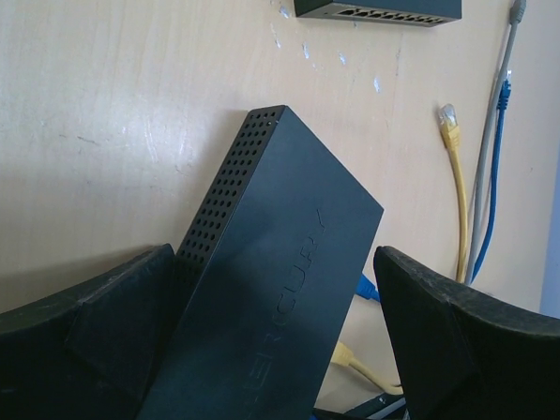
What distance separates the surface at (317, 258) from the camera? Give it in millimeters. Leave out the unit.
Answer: 182
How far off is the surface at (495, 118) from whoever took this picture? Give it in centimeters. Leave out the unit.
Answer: 40.7
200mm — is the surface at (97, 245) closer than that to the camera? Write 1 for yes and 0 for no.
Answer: 1
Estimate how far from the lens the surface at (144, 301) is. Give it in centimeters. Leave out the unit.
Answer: 12.2
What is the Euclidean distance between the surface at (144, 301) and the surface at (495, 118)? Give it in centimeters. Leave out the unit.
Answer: 42.8
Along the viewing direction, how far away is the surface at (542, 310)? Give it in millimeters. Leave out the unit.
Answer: 697
